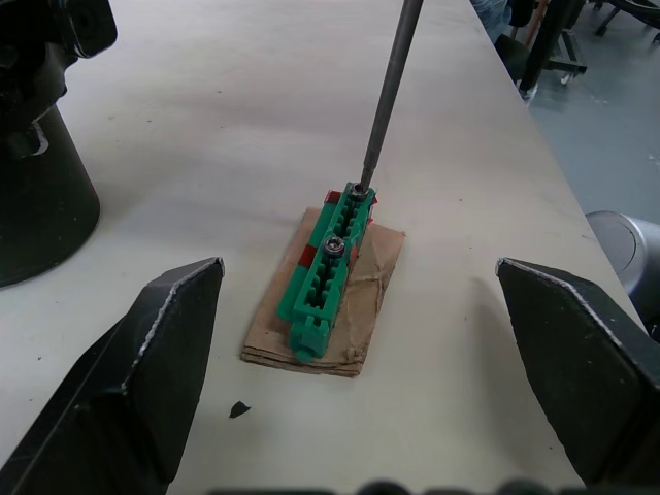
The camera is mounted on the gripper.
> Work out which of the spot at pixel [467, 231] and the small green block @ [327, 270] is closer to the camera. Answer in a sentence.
Between the spot at pixel [467, 231] and the small green block @ [327, 270], the lens is nearest to the small green block @ [327, 270].
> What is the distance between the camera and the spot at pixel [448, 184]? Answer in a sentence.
From where the picture was taken, the spot at pixel [448, 184] is about 13.9 centimetres away.
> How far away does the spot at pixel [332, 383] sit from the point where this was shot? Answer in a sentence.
The spot at pixel [332, 383] sits 9.1 centimetres from the camera.
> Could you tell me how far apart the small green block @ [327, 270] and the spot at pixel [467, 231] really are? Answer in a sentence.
The distance of the small green block @ [327, 270] from the spot at pixel [467, 231] is about 5.0 centimetres.
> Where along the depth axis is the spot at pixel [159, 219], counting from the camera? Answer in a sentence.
The distance from the camera to the spot at pixel [159, 219] is 12.1 centimetres.
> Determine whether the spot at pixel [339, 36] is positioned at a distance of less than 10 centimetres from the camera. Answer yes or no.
no
